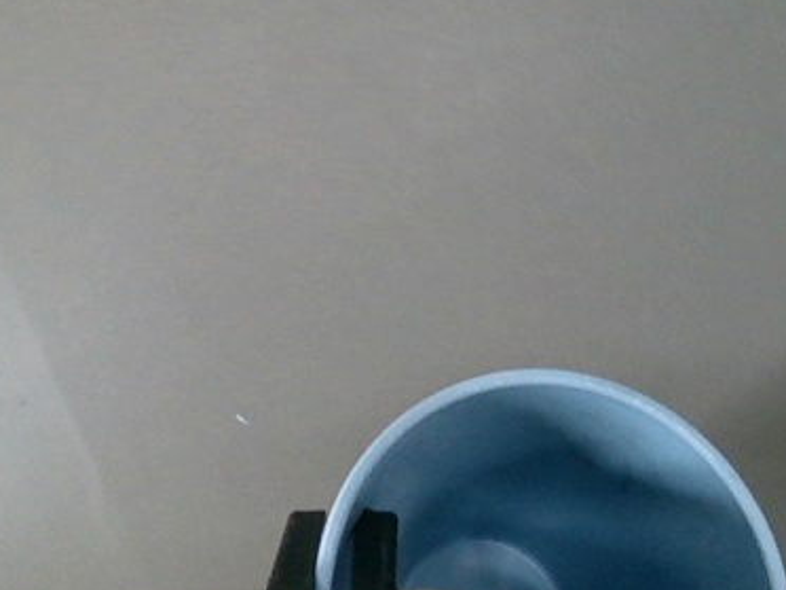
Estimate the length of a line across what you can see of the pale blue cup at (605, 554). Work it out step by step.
True size ≈ 8.6 cm
Opposite edges: (320, 551), (779, 556)
Size in the image = √((779 − 320)² + (556 − 551)²) = 459 px
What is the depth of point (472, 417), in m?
0.17
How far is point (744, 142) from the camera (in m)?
0.26
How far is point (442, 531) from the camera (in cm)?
21.9
